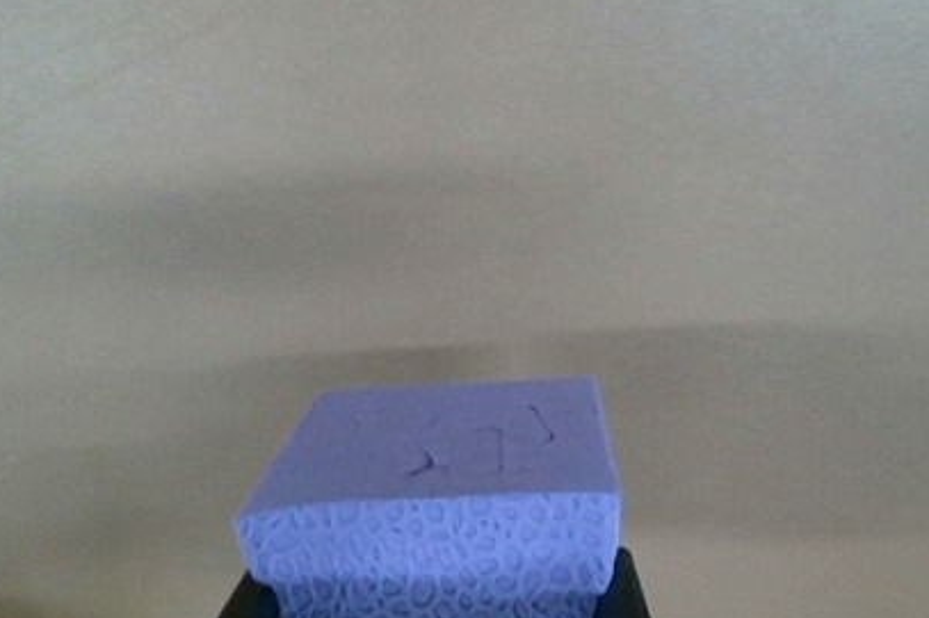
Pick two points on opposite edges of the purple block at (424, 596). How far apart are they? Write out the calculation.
Physical size ≈ 5.1 cm
Edges: (277, 596), (601, 596)
Size in the image = 601 - 277 = 324 px
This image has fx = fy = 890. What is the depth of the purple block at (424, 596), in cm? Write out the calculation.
Depth = focal length · physical size / size in the image = 890 · 5.1 / 324 = 14.0 cm
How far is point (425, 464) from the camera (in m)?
0.15
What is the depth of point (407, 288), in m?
0.26
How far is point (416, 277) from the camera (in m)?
0.26
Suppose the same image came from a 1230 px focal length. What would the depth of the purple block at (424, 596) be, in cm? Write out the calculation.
Depth = focal length · physical size / size in the image = 1230 · 5.1 / 324 = 19.4 cm
